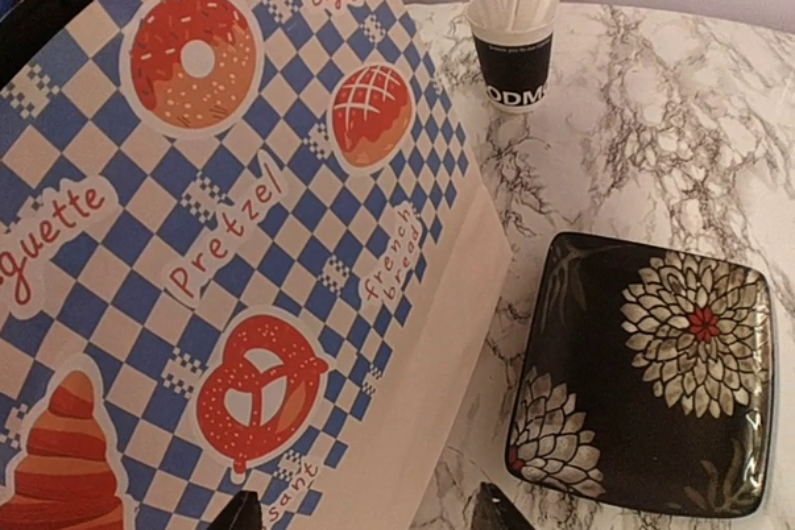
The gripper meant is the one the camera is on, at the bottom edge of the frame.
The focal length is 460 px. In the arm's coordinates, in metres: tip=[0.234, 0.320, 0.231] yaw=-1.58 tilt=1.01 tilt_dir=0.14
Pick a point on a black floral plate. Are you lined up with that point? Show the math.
Black floral plate: pixel (644, 404)
Spot straight below the gripper: (442, 519)
Gap right in the picture ≈ 0.150 m
Gap up in the picture ≈ 0.059 m
Picture right, in the arm's axes = (cos(yaw), sin(yaw)) = (cos(-1.58), sin(-1.58)) = (-0.009, -1.000)
Picture up, in the arm's axes = (-sin(yaw), cos(yaw)) = (1.000, -0.009)
Move = gap right * picture right + gap up * picture up = 0.150 * (-0.009, -1.000) + 0.059 * (1.000, -0.009) = (0.058, -0.151) m
New position = tip + move = (0.234, 0.320) + (0.058, -0.151) = (0.292, 0.169) m
Length of the move = sqrt(0.058^2 + (-0.151)^2) = 0.162 m
Lined up (within 0.02 m)? 0.162 >= 0.02, so no
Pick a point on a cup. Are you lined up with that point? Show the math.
Cup: pixel (514, 58)
Spot straight below the gripper: (442, 519)
Gap right in the picture ≈ 0.115 m
Gap up in the picture ≈ 0.361 m
Picture right, in the arm's axes = (cos(yaw), sin(yaw)) = (cos(-1.58), sin(-1.58)) = (-0.009, -1.000)
Picture up, in the arm's axes = (-sin(yaw), cos(yaw)) = (1.000, -0.009)
Move = gap right * picture right + gap up * picture up = 0.115 * (-0.009, -1.000) + 0.361 * (1.000, -0.009) = (0.360, -0.118) m
New position = tip + move = (0.234, 0.320) + (0.360, -0.118) = (0.594, 0.202) m
Length of the move = sqrt(0.360^2 + (-0.118)^2) = 0.379 m
Lined up (within 0.02 m)? 0.379 >= 0.02, so no
